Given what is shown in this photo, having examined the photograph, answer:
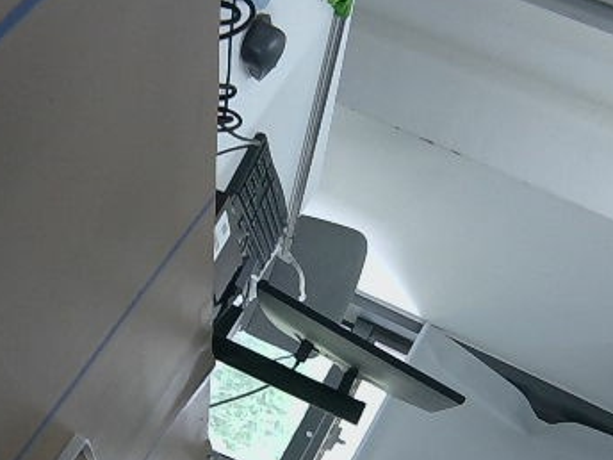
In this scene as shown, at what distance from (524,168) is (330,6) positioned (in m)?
1.22

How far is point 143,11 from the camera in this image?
22.43 inches

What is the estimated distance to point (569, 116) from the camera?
2556 millimetres

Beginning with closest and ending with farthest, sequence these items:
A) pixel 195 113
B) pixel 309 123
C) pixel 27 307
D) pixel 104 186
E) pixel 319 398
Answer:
pixel 27 307
pixel 104 186
pixel 195 113
pixel 319 398
pixel 309 123

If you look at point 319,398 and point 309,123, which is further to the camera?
point 309,123

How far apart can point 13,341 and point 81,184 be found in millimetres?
124

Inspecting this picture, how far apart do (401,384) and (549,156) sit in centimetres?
146.5

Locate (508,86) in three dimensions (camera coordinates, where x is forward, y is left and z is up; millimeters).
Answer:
(2595, -610, 431)

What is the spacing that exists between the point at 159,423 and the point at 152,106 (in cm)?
57.2

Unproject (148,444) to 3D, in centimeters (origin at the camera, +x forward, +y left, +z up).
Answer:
(108.8, 21.2, -28.9)

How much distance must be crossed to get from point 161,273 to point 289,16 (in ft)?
1.72

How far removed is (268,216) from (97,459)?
689mm

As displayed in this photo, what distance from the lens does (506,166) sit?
2436 millimetres

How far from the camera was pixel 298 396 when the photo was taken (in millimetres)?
1337

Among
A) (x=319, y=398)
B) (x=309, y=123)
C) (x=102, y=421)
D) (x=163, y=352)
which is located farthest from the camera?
(x=309, y=123)

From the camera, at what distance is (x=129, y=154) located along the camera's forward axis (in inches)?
25.30

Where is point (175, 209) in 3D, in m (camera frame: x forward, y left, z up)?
(0.794, 0.126, 0.020)

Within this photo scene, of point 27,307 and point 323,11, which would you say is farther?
point 323,11

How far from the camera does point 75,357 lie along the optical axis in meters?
0.71

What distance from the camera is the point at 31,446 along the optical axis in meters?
0.70

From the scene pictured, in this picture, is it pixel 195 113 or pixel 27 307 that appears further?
pixel 195 113

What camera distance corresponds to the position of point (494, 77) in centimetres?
261.1

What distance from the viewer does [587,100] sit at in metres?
2.57
